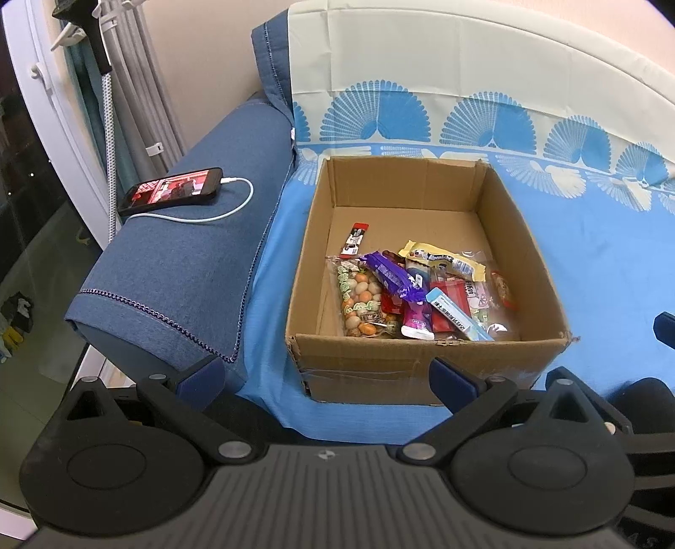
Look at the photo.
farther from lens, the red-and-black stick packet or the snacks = red-and-black stick packet
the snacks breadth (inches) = 1.2
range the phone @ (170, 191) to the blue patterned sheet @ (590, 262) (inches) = 28.9
